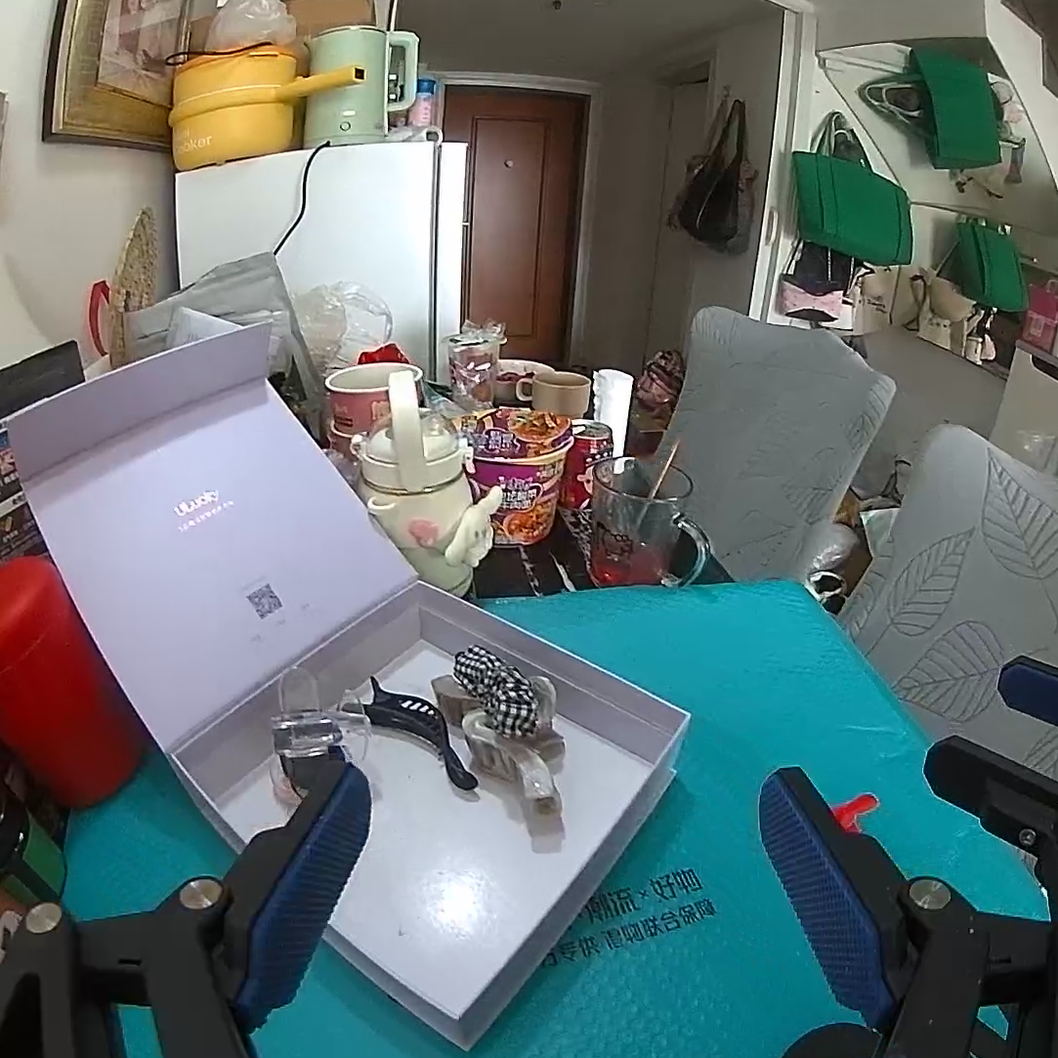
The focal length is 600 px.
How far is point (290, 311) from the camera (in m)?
0.533
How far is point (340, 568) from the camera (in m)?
0.395
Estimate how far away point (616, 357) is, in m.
3.246
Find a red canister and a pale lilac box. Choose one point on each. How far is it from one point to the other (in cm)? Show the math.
Red canister: pixel (591, 439), depth ~ 62.1 cm
Pale lilac box: pixel (217, 558), depth ~ 34.5 cm
Offset in the image plane ~ 29.7 cm
Depth offset = 62.1 - 34.5 = 27.6 cm
Distance = sqrt(offset in the image plane**2 + depth offset**2) = sqrt(29.7**2 + 27.6**2) = 40.5 cm
